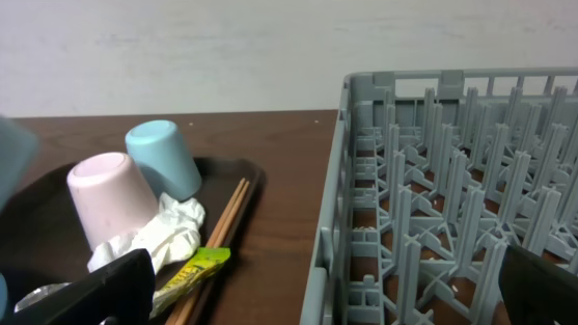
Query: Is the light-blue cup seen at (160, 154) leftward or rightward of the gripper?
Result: Left, that's it.
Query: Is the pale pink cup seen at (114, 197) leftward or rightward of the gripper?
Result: Left, that's it.
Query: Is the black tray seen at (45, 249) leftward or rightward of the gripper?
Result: Left, that's it.
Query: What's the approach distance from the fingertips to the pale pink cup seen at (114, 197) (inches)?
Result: Approx. 7 in.
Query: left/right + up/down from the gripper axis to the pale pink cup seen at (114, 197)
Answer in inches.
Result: The sideways and vertical offset from the gripper's axis to the pale pink cup seen at (114, 197) is 8 in to the left and 4 in down.
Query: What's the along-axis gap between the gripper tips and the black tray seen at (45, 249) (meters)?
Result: Around 0.20 m to go.
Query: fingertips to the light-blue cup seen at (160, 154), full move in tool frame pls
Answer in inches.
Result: The gripper should go 7 in to the left, 3 in down and 10 in forward.
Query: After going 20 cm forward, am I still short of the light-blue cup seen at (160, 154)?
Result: yes
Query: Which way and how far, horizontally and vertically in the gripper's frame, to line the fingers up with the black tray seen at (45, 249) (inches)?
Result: Aligning the claw with the black tray seen at (45, 249) in the tool frame takes 12 in to the left and 6 in down.
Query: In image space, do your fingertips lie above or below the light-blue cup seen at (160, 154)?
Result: In the photo, the fingertips are below the light-blue cup seen at (160, 154).
